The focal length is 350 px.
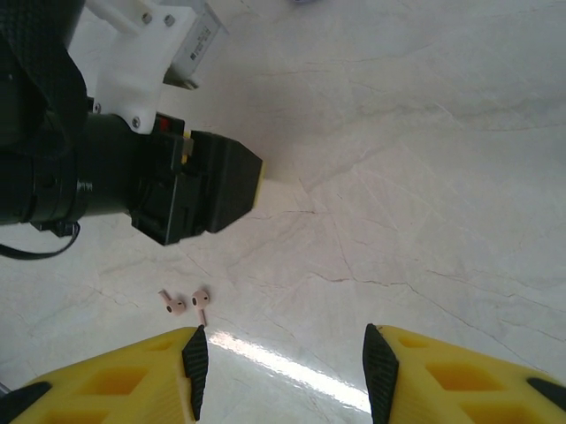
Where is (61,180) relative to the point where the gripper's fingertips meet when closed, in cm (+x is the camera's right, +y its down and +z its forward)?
(-10.0, -5.0, 6.4)

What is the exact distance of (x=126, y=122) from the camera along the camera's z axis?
0.19 m

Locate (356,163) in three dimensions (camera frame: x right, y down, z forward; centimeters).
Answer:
(5.7, -3.6, 25.4)

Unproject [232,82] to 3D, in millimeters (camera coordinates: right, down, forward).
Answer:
(-41, -114, 303)

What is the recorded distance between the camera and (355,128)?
25.6 centimetres

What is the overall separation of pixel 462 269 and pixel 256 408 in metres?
0.19

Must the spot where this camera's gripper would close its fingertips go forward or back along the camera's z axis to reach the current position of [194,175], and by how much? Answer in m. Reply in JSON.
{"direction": "forward", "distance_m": 0.101}

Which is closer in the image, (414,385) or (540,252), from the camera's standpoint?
(414,385)

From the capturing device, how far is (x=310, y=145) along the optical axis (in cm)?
26.9

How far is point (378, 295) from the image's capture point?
24.1 centimetres

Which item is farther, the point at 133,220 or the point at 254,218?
the point at 254,218

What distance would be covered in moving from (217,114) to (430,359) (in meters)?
0.28

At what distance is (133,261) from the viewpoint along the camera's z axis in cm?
33.4

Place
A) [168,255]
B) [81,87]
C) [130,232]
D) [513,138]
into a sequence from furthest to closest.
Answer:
1. [130,232]
2. [168,255]
3. [513,138]
4. [81,87]

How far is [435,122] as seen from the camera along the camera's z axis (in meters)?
0.23

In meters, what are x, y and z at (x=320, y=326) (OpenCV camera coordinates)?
(0.031, 0.084, 0.257)

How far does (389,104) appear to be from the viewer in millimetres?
247

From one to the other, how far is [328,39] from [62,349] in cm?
40.0

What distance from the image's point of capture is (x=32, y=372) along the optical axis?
1.269ft

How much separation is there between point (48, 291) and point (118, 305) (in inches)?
4.26

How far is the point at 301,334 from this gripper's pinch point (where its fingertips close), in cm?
17.9

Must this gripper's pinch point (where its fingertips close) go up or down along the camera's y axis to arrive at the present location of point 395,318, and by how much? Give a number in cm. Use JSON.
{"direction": "down", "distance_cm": 3.7}

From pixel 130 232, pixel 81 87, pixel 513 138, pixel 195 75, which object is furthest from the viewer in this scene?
pixel 130 232

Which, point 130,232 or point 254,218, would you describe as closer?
point 254,218

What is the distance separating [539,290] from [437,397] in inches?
7.78

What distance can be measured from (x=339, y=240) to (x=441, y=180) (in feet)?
0.27

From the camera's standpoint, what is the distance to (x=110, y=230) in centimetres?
34.9
